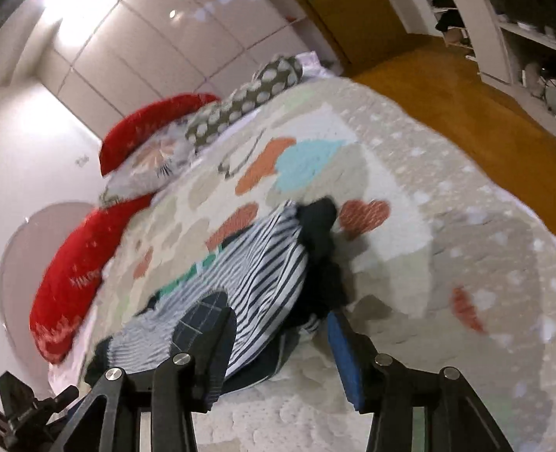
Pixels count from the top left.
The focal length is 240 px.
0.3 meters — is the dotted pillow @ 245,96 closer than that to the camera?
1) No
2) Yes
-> 1
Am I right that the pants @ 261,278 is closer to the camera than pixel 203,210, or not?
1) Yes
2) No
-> 1
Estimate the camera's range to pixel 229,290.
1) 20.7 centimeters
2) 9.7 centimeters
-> 1
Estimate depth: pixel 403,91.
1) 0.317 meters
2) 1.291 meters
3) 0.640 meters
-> 2
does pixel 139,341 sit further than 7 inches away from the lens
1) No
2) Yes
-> 2
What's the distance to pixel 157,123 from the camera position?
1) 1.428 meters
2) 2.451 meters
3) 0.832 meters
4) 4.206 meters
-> 3
